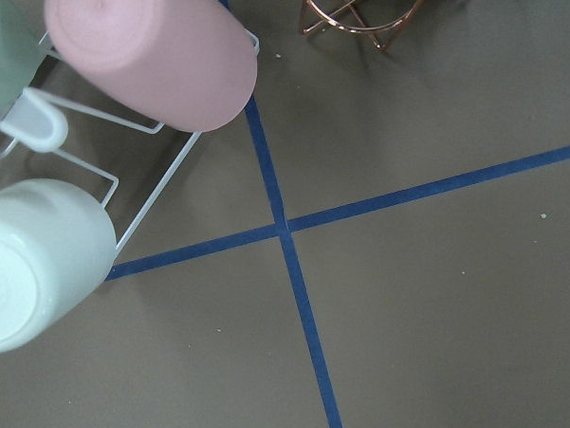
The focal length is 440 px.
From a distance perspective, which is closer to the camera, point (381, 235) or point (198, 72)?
point (198, 72)

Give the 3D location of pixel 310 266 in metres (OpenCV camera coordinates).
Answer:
(0.019, 0.040, 0.336)

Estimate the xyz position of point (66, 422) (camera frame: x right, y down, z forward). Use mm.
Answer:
(-166, 159, 332)

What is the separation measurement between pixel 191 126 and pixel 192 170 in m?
0.08

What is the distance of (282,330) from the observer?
336 millimetres

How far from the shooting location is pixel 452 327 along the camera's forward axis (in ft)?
1.11

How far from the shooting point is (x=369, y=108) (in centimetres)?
33.4

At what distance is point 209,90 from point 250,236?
5.41 inches

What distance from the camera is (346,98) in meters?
0.33

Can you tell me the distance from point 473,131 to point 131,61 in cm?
26.1

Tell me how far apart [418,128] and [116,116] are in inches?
8.94

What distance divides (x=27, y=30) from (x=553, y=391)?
43.8 cm

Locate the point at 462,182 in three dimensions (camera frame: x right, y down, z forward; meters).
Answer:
(0.135, -0.024, 0.338)

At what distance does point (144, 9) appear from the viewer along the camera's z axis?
0.559 feet

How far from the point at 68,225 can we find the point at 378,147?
0.729ft

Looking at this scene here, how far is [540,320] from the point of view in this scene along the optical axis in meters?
0.34

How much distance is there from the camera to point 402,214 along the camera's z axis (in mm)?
337

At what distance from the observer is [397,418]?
1.116 feet

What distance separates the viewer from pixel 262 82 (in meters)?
0.33

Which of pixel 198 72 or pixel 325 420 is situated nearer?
pixel 198 72
